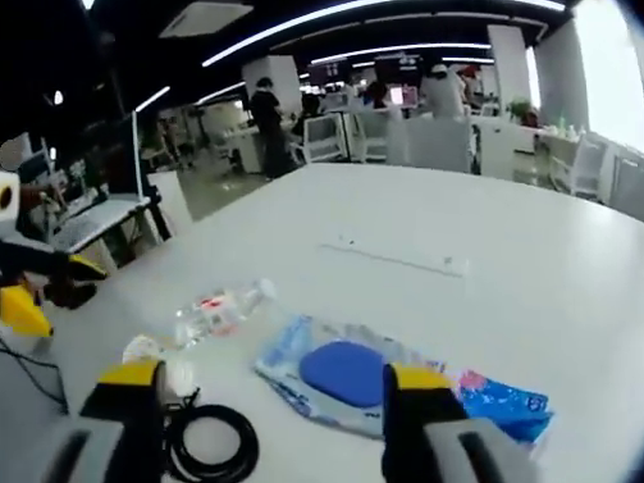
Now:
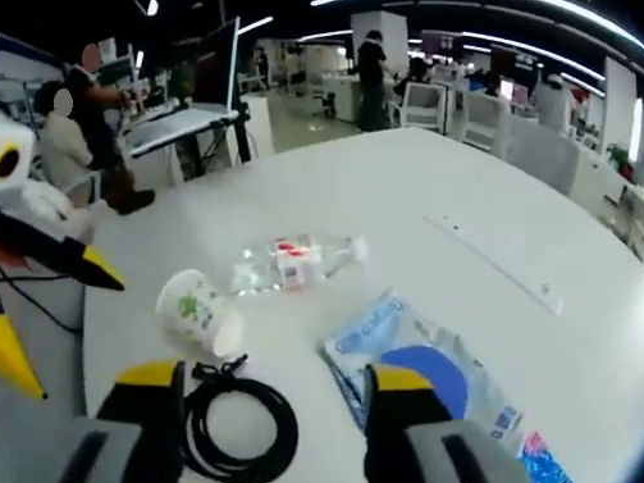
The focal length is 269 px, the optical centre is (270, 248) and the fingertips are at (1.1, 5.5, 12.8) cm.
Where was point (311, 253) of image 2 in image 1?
[227, 300]
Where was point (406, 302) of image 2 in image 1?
[312, 315]
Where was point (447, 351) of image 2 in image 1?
[357, 339]
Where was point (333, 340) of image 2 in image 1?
[261, 359]
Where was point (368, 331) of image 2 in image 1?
[286, 345]
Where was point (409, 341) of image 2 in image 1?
[322, 342]
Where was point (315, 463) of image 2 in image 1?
[274, 457]
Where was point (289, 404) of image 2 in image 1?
[244, 415]
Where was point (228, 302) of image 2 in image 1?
[175, 353]
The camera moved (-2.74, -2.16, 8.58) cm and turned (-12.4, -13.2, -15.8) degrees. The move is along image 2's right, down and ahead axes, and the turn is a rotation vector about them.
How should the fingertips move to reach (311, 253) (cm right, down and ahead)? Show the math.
In image 1: (227, 300)
Lens distortion: too large to triangulate
Depth ~ 30.3 cm
Right of the camera = (x - centre x) * depth / focal length = (311 - 270) * 30.3 / 269 = 4.6 cm
Down from the camera = (y - centre y) * depth / focal length = (253 - 248) * 30.3 / 269 = 0.6 cm
From the fingertips = (right, down, depth) - fingertips = (4.6, 0.6, 30.3) - (1.1, 5.5, 12.8) = (3.5, -4.9, 17.5) cm
Between the fingers? no
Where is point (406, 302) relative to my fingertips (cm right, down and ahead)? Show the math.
In image 1: (312, 315)
Lens distortion: too large to triangulate
Depth ~ 26.5 cm
Right of the camera ~ 15.0 cm
Down from the camera ~ 6.0 cm
From the fingertips = (right, down, depth) - fingertips = (15.0, 6.0, 26.5) - (1.1, 5.5, 12.8) = (13.9, 0.5, 13.7) cm
Between the fingers? no
